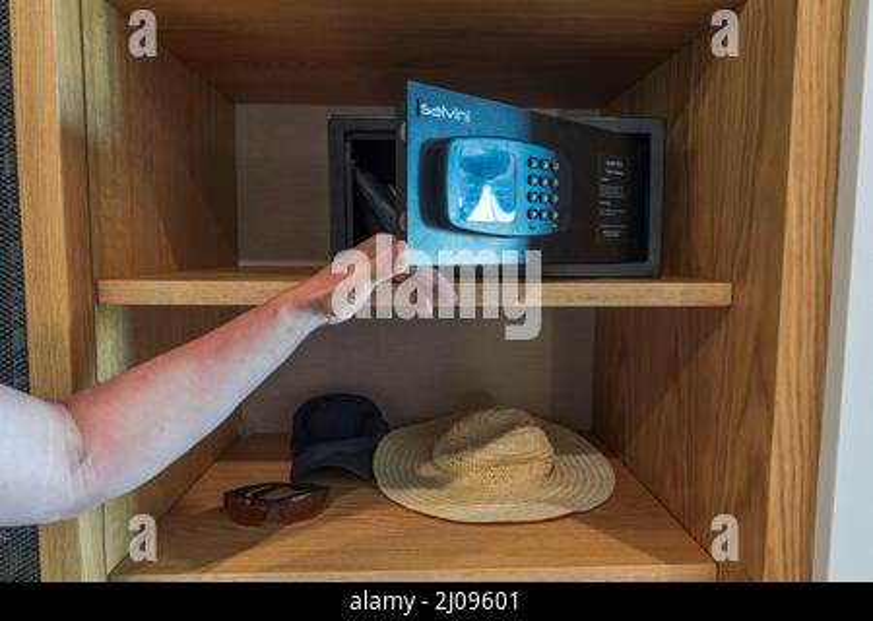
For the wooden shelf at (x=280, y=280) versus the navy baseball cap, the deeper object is the navy baseball cap.
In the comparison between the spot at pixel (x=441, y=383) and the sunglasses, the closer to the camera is the sunglasses.
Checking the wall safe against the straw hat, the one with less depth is the wall safe.
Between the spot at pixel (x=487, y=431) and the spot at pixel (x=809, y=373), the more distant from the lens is the spot at pixel (x=487, y=431).
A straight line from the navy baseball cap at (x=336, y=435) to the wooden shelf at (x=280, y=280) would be 498 mm long.
